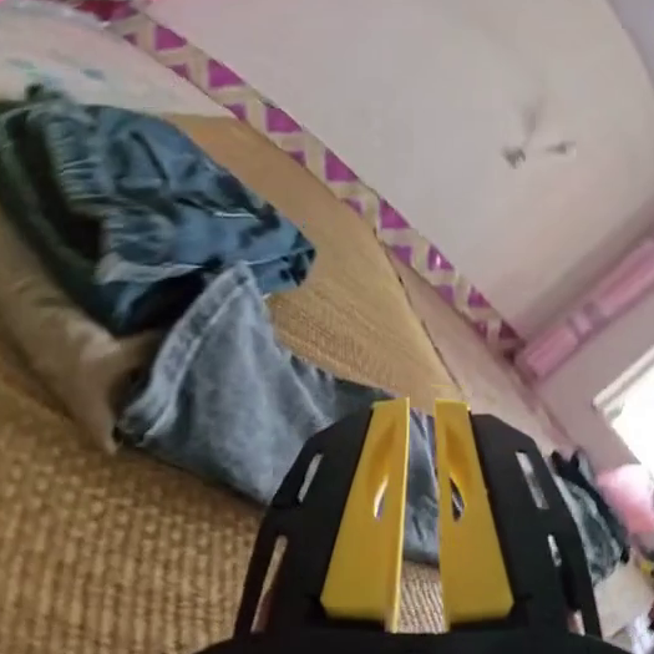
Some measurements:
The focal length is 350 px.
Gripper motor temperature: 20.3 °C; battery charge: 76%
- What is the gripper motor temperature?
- 20.3 °C
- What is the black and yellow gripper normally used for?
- Grasping and moving objects
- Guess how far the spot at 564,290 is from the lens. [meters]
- Roughly 2.04 m
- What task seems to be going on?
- The gripper seems to be handling or folding clothes on a woven mat.
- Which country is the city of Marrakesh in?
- Marrakesh is in Morocco.
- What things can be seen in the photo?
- Denim clothes, woven mat, gripper, patterned trim, wall
